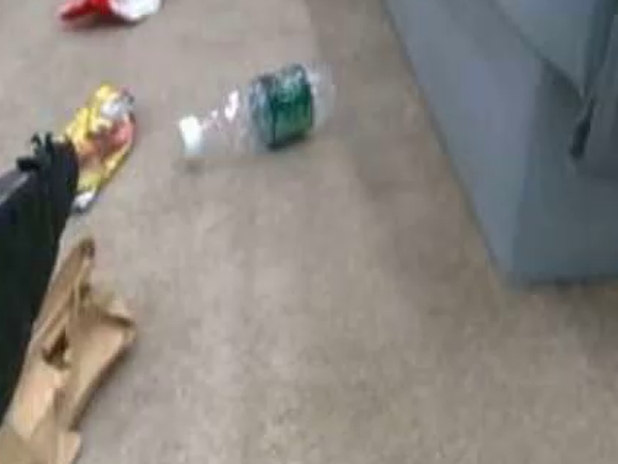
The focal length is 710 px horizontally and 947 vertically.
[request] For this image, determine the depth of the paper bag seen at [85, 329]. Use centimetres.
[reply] Its depth is about 57 cm.
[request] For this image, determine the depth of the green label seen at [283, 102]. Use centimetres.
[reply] Its depth is about 78 cm.
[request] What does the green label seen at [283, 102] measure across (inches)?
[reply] That'd be about 3 in.
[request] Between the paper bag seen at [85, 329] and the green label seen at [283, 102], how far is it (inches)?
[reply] Roughly 12 in.
